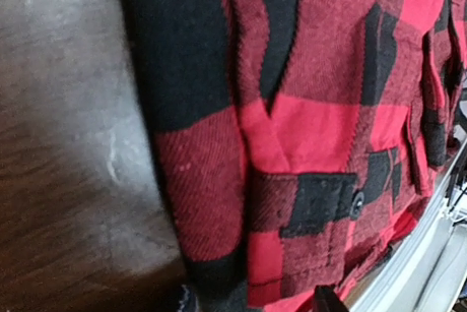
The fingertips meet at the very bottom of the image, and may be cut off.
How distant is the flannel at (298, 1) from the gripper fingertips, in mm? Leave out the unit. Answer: 85
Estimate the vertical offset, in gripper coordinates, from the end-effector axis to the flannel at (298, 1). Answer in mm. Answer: up 81
